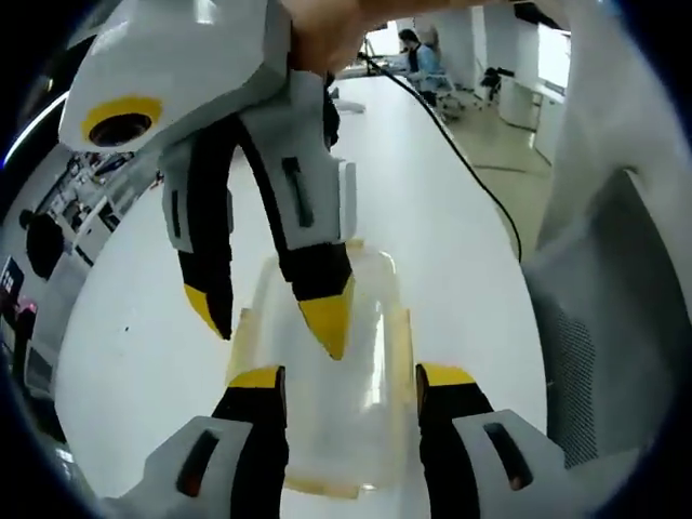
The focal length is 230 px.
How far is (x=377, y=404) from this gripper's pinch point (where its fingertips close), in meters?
0.087

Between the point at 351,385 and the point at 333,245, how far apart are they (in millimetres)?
147

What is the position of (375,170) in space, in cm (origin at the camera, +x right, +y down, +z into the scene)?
(4.3, -16.0, 38.3)

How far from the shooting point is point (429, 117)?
0.551 m

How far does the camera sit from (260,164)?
0.249 feet

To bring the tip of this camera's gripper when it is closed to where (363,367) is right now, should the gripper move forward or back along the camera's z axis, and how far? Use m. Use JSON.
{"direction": "forward", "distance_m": 0.066}

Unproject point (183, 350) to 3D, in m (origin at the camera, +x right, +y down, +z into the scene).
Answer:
(-0.214, 0.115, 0.217)

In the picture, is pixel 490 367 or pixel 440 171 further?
pixel 440 171

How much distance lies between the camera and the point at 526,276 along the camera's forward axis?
221 mm

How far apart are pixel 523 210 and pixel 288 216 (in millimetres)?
1869

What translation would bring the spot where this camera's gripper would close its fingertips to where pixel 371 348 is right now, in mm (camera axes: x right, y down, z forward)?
(21, 30, 76)

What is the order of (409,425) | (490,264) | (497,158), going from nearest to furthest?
(409,425) → (490,264) → (497,158)

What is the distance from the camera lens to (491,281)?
21.9 centimetres

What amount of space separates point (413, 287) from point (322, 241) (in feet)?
0.555

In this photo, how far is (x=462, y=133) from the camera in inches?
87.66

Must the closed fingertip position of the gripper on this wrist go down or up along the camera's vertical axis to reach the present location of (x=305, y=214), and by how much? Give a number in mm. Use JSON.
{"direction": "up", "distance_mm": 67}

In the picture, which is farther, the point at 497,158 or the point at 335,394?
the point at 497,158

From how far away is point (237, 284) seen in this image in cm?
26.9

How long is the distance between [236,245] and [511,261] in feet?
1.247

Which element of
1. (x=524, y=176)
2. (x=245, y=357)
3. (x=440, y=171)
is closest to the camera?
(x=245, y=357)

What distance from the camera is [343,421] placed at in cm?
16.1

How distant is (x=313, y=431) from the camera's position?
0.514ft

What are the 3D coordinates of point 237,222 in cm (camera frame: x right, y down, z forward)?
(-19.5, -6.6, 35.3)

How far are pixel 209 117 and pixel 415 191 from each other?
0.312m

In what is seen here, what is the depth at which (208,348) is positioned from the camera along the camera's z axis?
0.218 metres

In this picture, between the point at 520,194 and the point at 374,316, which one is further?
the point at 520,194

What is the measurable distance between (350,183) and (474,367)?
0.624 feet
